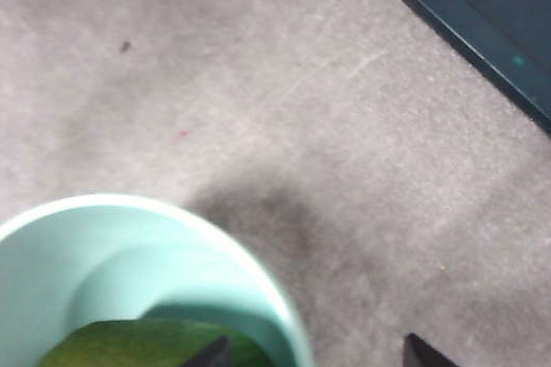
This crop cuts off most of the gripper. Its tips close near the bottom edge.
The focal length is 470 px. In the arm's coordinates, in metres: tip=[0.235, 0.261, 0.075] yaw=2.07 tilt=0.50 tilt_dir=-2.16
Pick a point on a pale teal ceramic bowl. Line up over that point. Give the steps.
Pale teal ceramic bowl: pixel (80, 259)
Where the gripper would land: (318, 351)
Error right in the image ~ -0.083 m
Error up in the image ~ 0.023 m
Image right, in the arm's axes = (cos(yaw), sin(yaw)) = (cos(2.07), sin(2.07)) = (-0.479, 0.878)
Image up, in the arm's axes = (-sin(yaw), cos(yaw)) = (-0.878, -0.479)
Move = error right * image right + error up * image up = -0.083 * (-0.479, 0.878) + 0.023 * (-0.878, -0.479) = (0.020, -0.084) m
New position = tip + move = (0.235, 0.261) + (0.020, -0.084) = (0.255, 0.177) m
Length of the move = sqrt(0.020**2 + (-0.084)**2) = 0.086 m
Lined up before moving (within 0.02 m)? 0.086 >= 0.02, so no
